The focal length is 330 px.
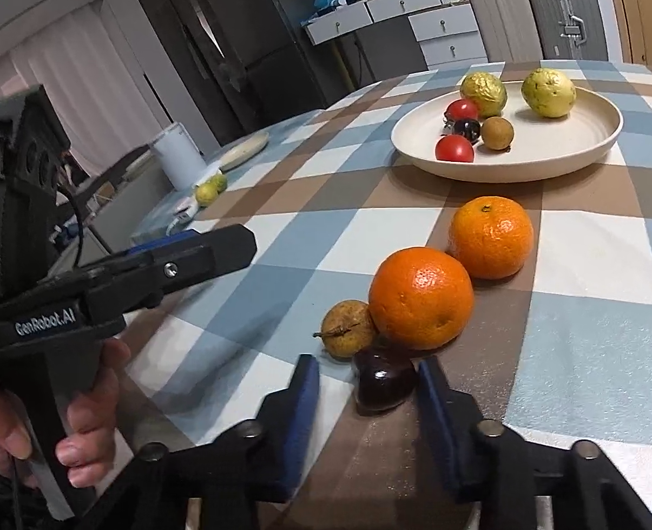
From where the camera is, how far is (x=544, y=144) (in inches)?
8.16

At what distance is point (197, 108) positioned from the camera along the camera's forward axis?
2709mm

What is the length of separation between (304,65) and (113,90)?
226.4 cm

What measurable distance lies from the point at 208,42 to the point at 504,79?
2.585m

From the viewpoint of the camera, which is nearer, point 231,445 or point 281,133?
point 231,445

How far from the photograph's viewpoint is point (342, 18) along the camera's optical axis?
1.520 metres

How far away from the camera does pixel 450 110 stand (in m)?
0.264

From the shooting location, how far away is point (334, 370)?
0.496ft

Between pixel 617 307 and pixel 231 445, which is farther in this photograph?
pixel 617 307

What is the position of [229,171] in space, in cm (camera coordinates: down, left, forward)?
(-27.7, 29.0, 92.9)

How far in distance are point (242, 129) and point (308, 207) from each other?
9.011 feet

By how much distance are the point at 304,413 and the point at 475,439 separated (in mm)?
54

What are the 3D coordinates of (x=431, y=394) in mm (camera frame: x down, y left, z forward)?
(41, -33, 95)

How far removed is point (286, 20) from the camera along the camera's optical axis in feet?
5.489

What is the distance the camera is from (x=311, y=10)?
1783mm

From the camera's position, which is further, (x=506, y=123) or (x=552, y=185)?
(x=506, y=123)

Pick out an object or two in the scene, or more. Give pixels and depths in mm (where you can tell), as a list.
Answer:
- small brown pear-like fruit [348, 329]: 138 mm
- cream plate [567, 149]
- dark plum [383, 379]: 115 mm

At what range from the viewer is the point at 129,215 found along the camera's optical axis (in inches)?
44.55
